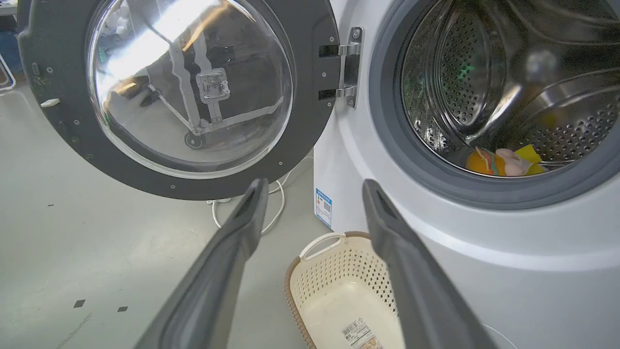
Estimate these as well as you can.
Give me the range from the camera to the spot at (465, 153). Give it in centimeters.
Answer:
Around 59.6 centimeters.
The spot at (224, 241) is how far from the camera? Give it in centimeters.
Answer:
Somewhere near 7.8 centimeters.
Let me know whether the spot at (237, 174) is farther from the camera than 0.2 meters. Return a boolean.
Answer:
true
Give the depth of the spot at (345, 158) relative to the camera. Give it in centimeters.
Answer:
Close to 53.2 centimeters.
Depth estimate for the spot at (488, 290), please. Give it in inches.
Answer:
Somewhere near 14.1 inches.
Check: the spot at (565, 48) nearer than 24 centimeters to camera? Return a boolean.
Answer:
false
